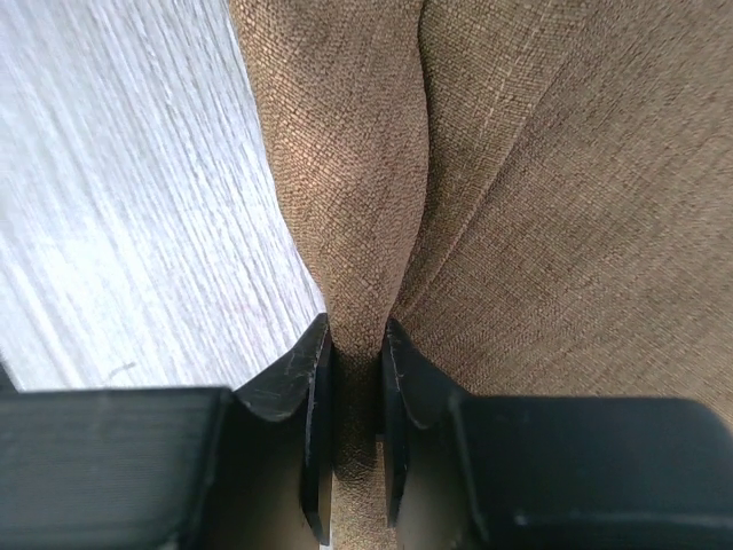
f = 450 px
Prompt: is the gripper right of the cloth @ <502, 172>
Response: no

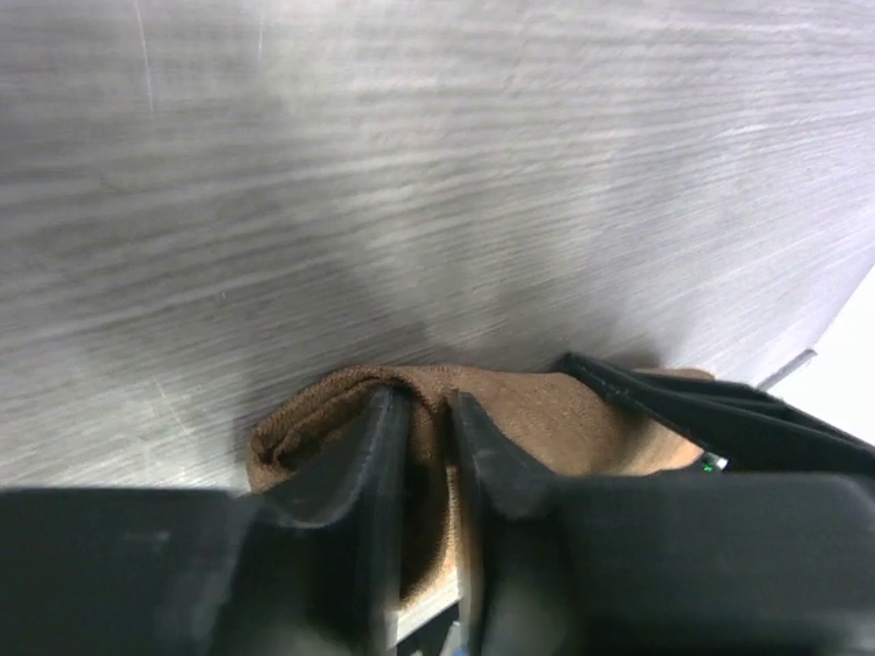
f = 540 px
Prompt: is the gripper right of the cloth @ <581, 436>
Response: no

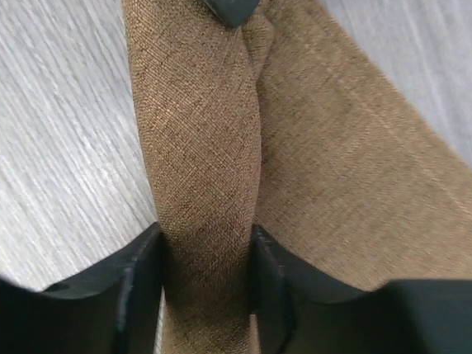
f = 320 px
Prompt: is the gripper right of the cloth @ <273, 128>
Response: no

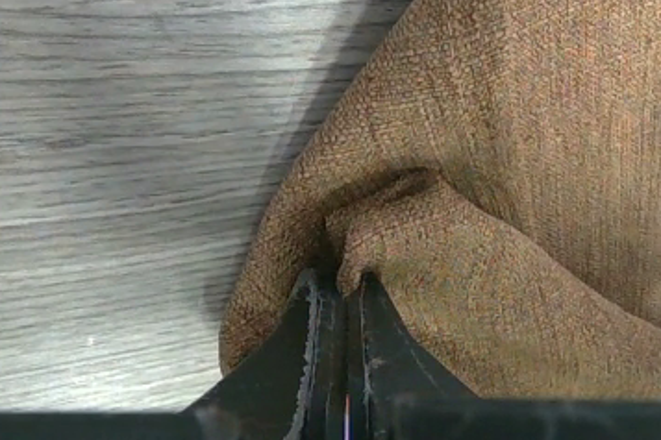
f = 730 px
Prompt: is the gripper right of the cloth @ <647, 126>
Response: no

